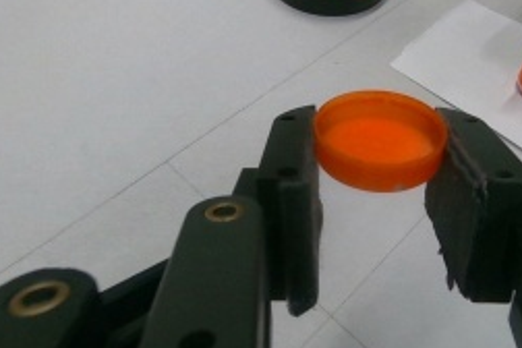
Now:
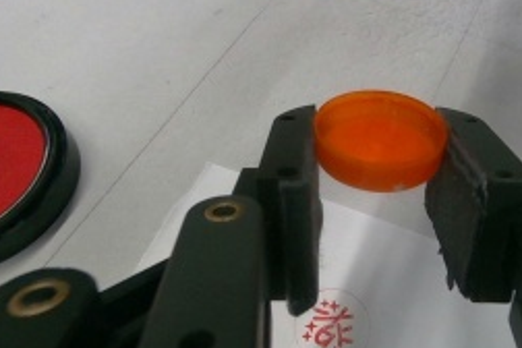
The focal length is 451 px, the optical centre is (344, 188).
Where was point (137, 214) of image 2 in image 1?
[423, 14]
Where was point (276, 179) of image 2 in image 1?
on the gripper
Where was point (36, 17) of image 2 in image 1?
out of view
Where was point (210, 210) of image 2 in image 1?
on the gripper
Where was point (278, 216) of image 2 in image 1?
on the gripper
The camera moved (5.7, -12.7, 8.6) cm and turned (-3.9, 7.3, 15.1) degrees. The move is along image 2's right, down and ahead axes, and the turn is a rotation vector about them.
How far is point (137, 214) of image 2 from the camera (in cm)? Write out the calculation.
Same point in image 1: (423, 14)
Lens distortion: small
Corrected for the turn = (423, 14) rotated by (3.9, -7.3, -15.1) degrees = (314, -28)
Parallax in y = -28 - 214 = -242 px
Pixels from centre = -28 - 188 = -216 px
Depth = (focal length * move down - pixels from centre * move ahead) / parallax = (451 * (-12.7) - (-216) * 8.6) / (-242) = (-5727.7 - (-1857.6)) / (-242) = -3870.1 / (-242) = 16.0 cm
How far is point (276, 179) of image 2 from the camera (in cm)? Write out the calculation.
Same point in image 1: it moves with the camera, so can't triangulate
Estimated depth ~ 7.1 cm
